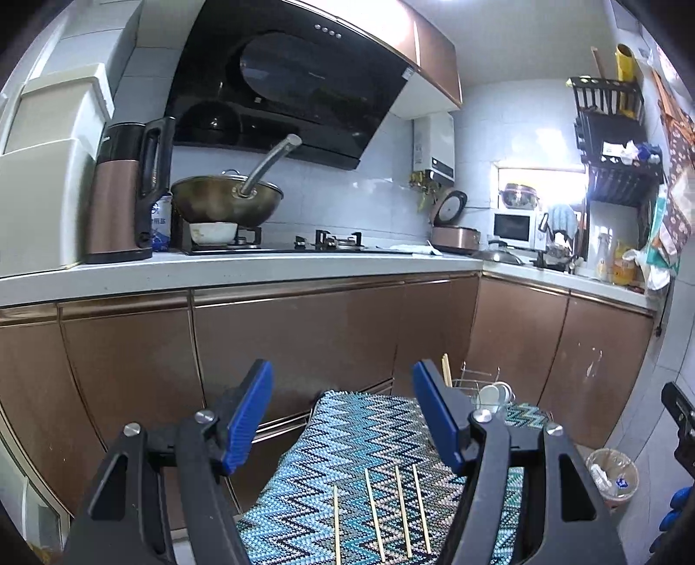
Between pixel (471,122) and pixel (199,235), the lens is nearest to pixel (199,235).
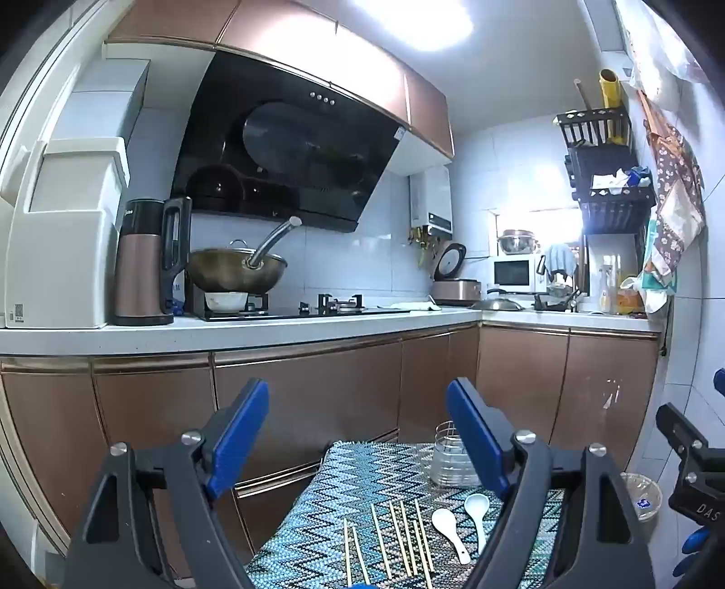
Between pixel (579,175) and pixel (457,94), the lens is nearest to pixel (579,175).
